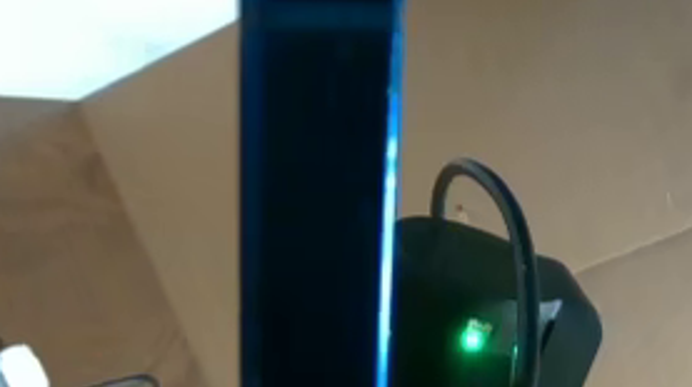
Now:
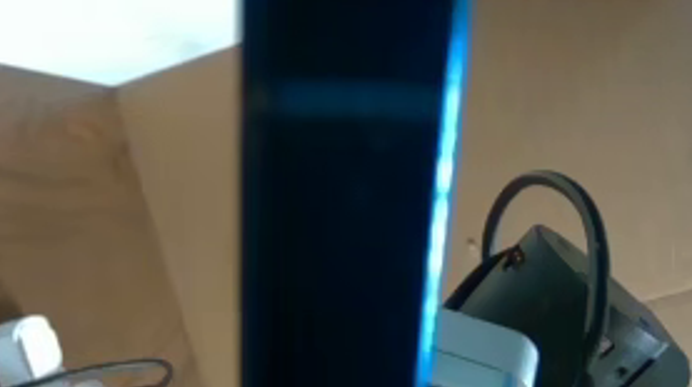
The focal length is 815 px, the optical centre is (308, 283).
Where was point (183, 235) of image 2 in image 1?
[169, 241]
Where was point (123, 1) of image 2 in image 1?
[64, 11]
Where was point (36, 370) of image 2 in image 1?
out of view
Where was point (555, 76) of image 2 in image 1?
[523, 27]
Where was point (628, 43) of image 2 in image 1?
out of view
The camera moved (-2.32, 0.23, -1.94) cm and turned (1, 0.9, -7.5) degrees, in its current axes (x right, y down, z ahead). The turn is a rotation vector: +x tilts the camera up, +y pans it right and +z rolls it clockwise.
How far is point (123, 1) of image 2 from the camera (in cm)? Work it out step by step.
In image 1: (64, 11)
Lens distortion: small
Without the rotation = (64, 11) rotated by (-1, -0.9, 7.5) degrees = (88, -5)
Parallax in x = 88 - 123 = -35 px
Pixels from centre = 88 - 308 = -220 px
Depth = (focal length * move right - pixels from centre * move ahead) / parallax = (815 * (-2.32) - (-220) * (-1.94)) / (-35) = (-1890.8 - 426.8) / (-35) = -2317.6 / (-35) = 66.2 cm
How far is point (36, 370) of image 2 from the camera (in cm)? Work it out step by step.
In image 1: out of view, so can't triangulate
Depth ~ 57.5 cm
